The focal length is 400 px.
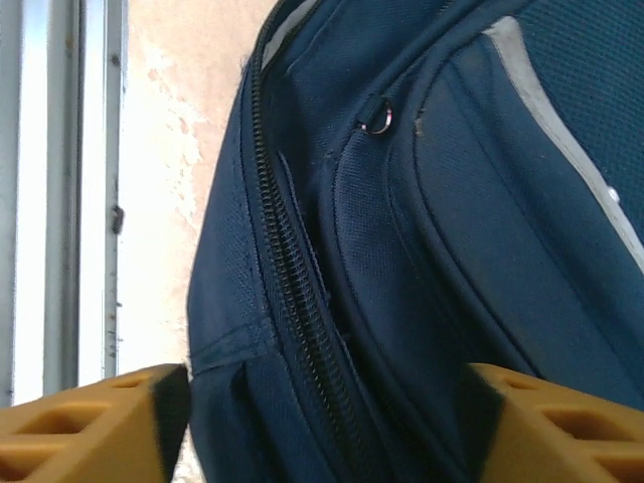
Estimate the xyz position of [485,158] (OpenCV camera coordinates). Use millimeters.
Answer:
(50, -24, 120)

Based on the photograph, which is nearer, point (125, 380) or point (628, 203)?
point (125, 380)

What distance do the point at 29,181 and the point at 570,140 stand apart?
7.23 inches

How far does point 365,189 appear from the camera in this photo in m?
0.13

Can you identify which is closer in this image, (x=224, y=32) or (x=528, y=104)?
(x=528, y=104)

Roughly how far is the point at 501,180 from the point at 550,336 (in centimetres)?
4.8

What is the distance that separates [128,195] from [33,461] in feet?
0.35

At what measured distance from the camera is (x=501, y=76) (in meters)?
0.12

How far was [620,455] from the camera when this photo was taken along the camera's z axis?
58 mm

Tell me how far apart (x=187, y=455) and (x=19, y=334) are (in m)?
0.08

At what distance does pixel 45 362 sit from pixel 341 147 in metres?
0.13

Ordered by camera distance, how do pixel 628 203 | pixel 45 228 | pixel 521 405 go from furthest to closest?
1. pixel 45 228
2. pixel 628 203
3. pixel 521 405

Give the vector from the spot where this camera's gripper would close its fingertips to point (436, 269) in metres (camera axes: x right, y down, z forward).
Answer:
(0.035, -0.025, 0.027)

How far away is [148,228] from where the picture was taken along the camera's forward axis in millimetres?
151

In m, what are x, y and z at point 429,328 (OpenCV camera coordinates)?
(0.034, 0.027, 0.121)

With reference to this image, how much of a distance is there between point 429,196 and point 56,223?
0.443 feet

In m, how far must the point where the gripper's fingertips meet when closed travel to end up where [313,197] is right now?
0.06

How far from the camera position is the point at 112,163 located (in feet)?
0.49

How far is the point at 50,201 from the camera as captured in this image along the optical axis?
148mm

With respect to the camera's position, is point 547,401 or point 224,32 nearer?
point 547,401

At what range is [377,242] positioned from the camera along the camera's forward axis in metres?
0.13

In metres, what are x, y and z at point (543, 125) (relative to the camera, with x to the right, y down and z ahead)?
(0.066, -0.033, 0.115)

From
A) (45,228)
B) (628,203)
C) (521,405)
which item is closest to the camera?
(521,405)

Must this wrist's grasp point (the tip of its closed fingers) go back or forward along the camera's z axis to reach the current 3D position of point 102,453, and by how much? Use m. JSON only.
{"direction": "back", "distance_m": 0.033}

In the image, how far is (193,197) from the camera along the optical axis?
0.15 meters

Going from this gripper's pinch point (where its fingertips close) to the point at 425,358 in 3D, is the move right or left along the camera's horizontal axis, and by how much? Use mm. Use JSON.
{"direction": "right", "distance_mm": 31}

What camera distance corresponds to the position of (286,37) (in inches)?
5.08
